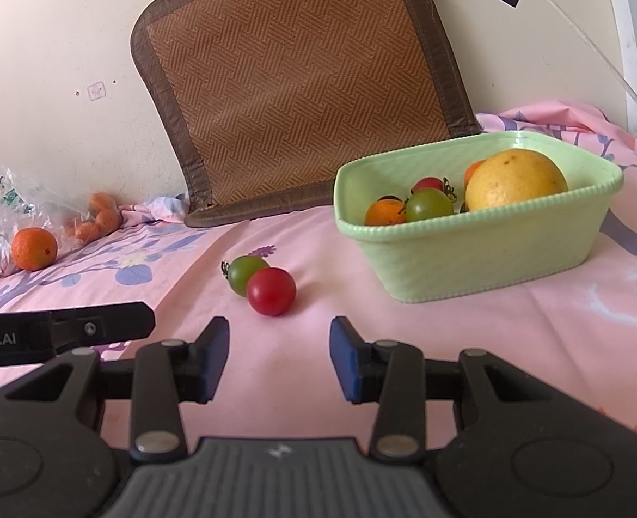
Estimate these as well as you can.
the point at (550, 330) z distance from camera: 170 millimeters
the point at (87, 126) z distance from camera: 540 millimeters
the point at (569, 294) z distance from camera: 187 millimeters
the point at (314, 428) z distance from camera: 159 millimeters
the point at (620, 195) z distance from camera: 255 millimeters
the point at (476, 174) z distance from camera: 216 millimeters
